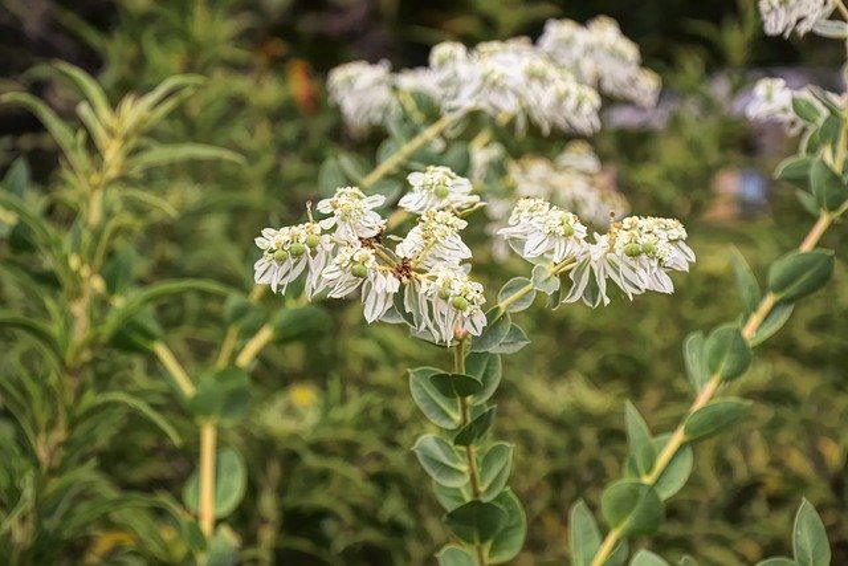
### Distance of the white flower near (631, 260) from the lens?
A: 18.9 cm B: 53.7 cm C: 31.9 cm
B

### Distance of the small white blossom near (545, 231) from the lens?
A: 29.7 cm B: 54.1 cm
B

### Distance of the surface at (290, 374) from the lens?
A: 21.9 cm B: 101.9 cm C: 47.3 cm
B

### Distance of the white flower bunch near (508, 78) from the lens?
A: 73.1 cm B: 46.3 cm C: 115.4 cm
A

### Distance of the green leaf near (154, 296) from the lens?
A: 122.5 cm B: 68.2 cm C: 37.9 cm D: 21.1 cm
B

